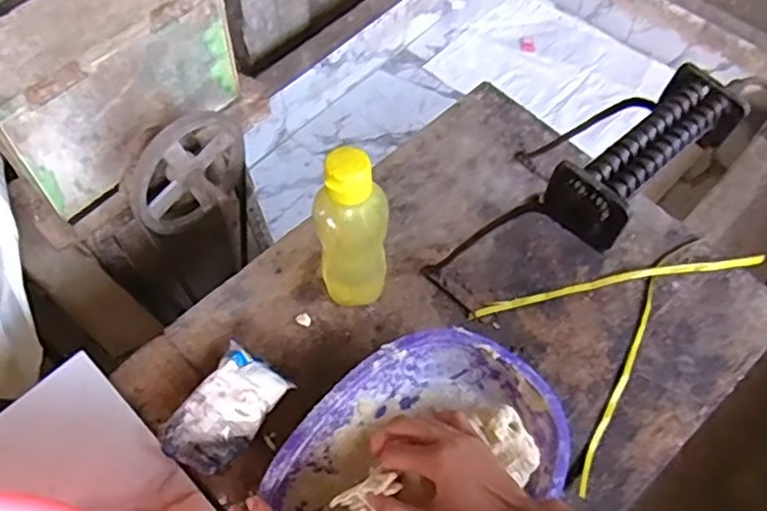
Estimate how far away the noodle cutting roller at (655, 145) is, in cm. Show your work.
Opposite edges: (562, 227), (717, 81)
Actual span ≈ 18.0 cm
Span in the image = sqrt((717 - 562)^2 + (227 - 81)^2) = 213 px
Focal length ≈ 680 px
Distance = focal length * actual span / span in the image = 680 * 18.0 / 213 = 57.5 cm
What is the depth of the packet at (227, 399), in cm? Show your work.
Opposite edges: (265, 362), (182, 464)
Actual span ≈ 13.2 cm
Span in the image = sqrt((265 - 182)^2 + (464 - 362)^2) = 132 px
Distance = focal length * actual span / span in the image = 680 * 13.2 / 132 = 68.0 cm
